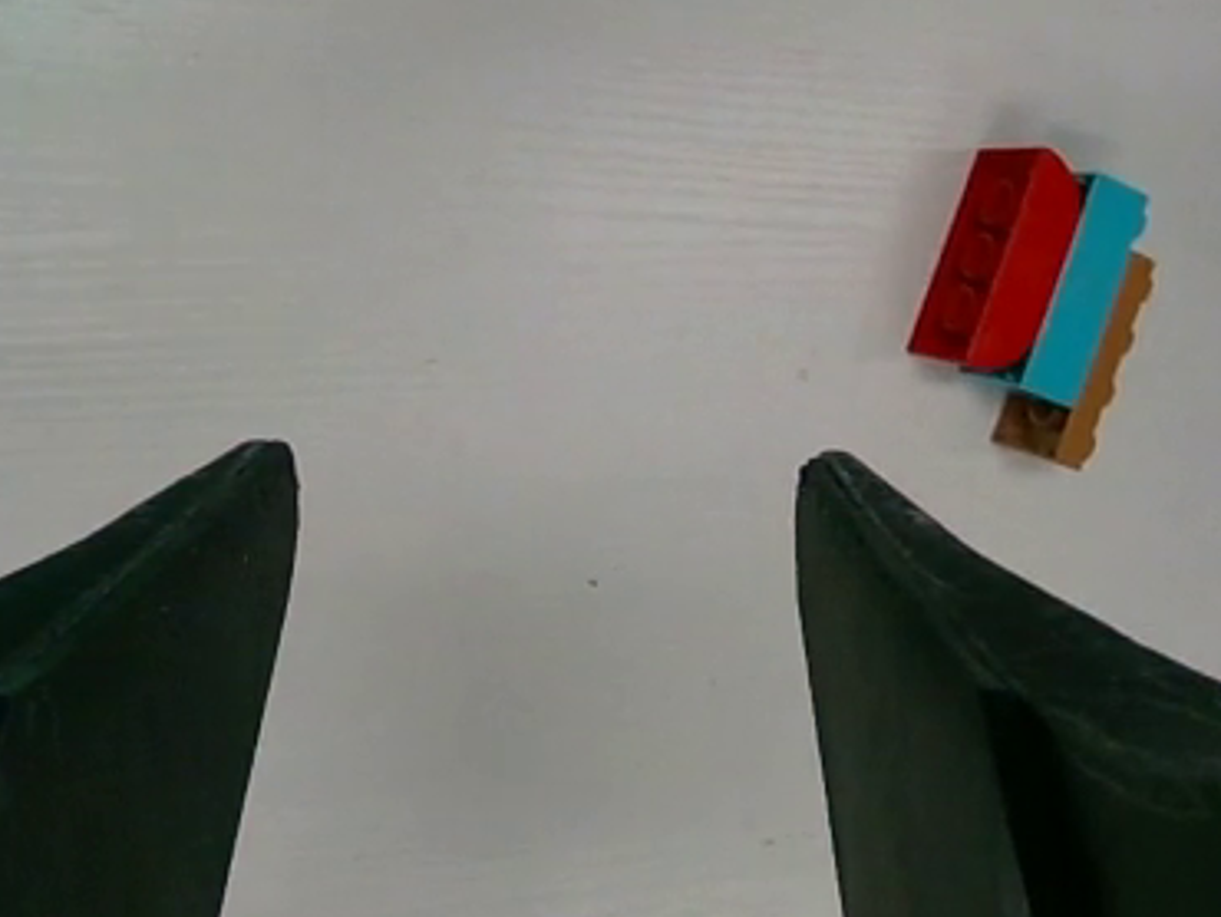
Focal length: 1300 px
If a level laser beam moves downward across the image from its top, which of the brown lego at (1041, 430) or the red lego at (1004, 255) does it cross first?

The red lego

To slide the red lego at (1004, 255) to the horizontal centre of the photo, which way should it move, right or left?

Left

